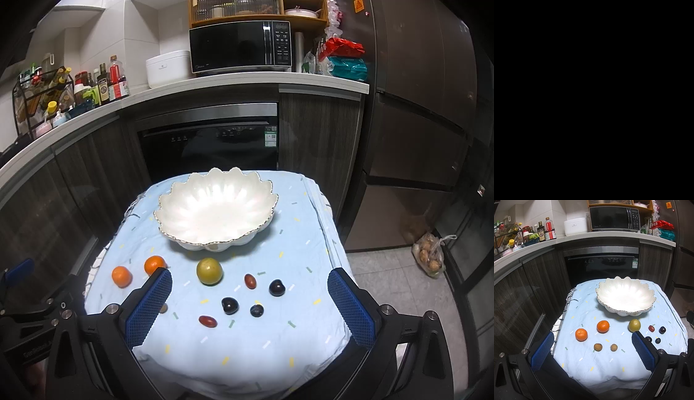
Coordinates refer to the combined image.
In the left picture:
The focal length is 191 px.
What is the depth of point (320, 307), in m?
0.276
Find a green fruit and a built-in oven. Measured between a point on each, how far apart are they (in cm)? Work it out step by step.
Green fruit: pixel (209, 270), depth ≈ 31.1 cm
Built-in oven: pixel (209, 142), depth ≈ 68.5 cm
Offset across the image ≈ 38.3 cm
Depth offset = 68.5 − 31.1 = 37.4 cm
Distance = √(offset across the image² + depth offset²) = √(38.3² + 37.4²) = 53.5 cm
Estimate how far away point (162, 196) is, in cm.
43.3
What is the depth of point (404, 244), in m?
0.845
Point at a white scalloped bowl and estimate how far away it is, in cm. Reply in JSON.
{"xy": [216, 209], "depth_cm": 48.6}
